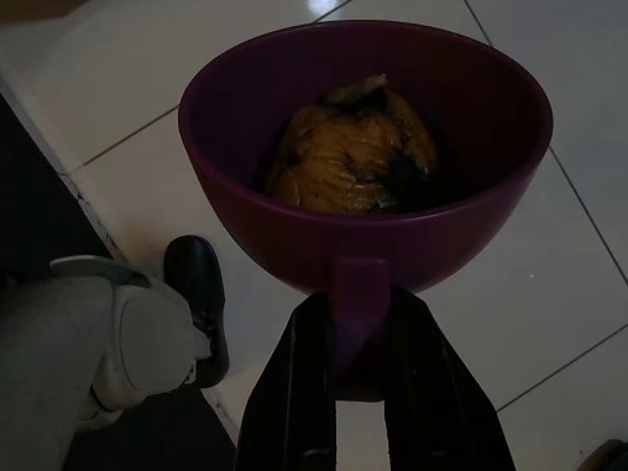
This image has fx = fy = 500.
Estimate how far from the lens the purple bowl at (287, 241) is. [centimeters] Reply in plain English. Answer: The purple bowl at (287, 241) sits about 10.4 centimetres away.
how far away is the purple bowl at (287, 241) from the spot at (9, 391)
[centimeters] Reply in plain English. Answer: 14.3 centimetres or so.
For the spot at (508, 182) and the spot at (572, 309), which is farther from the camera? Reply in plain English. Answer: The spot at (572, 309) lies farther out.
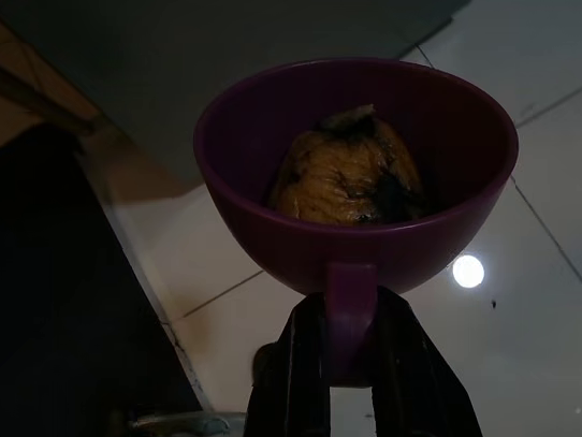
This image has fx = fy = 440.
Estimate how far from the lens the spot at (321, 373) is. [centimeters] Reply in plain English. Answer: The spot at (321, 373) sits about 7.7 centimetres away.
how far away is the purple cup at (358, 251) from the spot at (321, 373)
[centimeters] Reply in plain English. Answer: 2.8 centimetres or so.
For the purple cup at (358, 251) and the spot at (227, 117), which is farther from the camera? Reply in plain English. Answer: The spot at (227, 117) lies farther out.
